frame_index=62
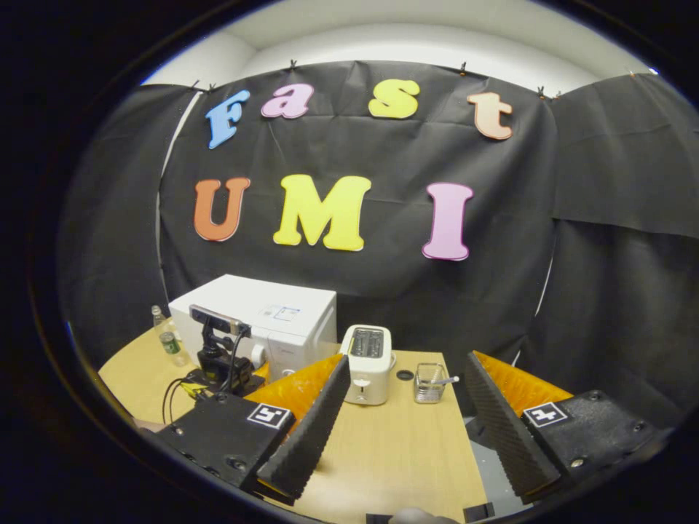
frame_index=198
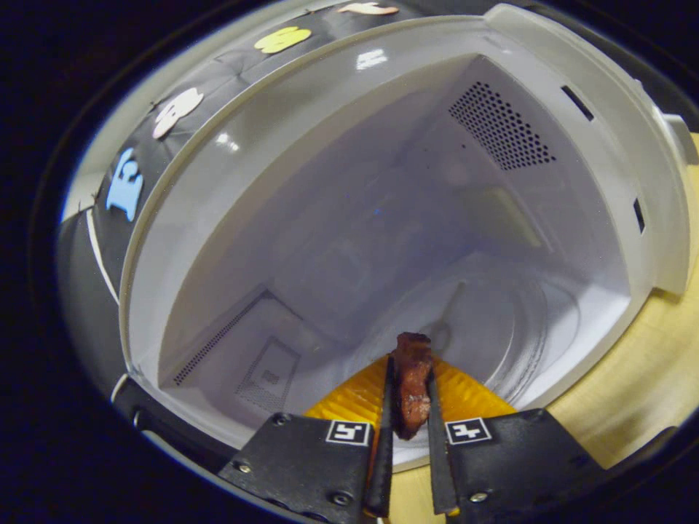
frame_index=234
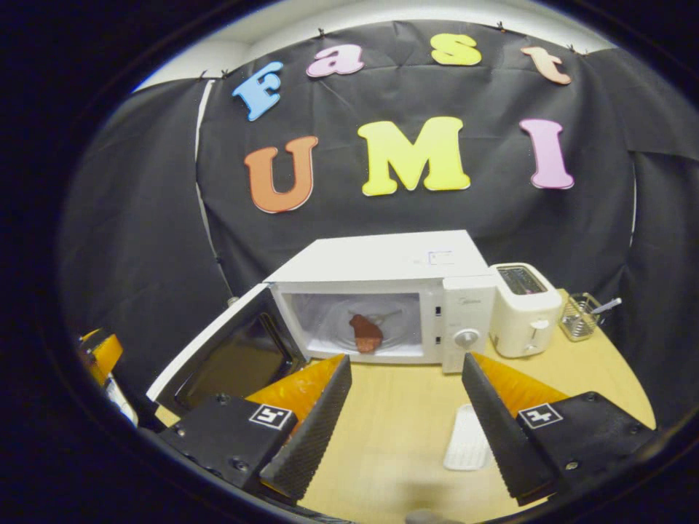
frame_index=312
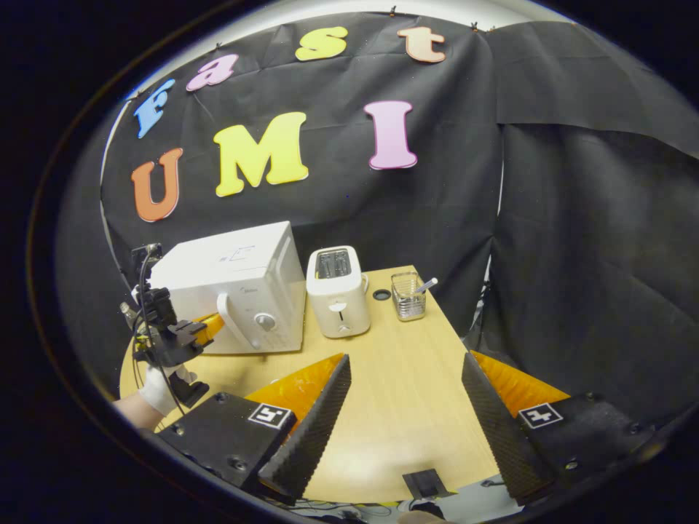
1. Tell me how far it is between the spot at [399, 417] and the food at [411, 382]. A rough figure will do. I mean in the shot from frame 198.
Roughly 0.02 m.
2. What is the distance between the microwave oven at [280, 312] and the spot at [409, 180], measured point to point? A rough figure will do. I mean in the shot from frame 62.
Roughly 0.64 m.
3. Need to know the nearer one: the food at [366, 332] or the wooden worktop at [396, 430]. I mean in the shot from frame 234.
The wooden worktop.
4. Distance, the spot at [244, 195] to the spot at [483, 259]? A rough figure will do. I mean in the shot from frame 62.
Roughly 0.99 m.
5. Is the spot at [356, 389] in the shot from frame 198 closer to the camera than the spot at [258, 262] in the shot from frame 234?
Yes.
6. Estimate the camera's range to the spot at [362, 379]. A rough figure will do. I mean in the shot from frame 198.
Roughly 0.11 m.
